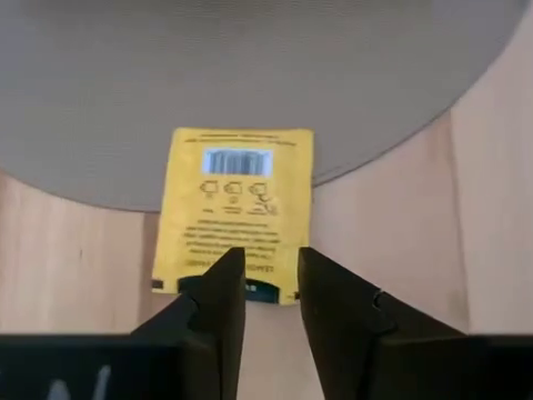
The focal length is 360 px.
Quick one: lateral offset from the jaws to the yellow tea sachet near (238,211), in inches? 0.4in to the left
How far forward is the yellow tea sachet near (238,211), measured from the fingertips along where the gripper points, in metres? 0.047m
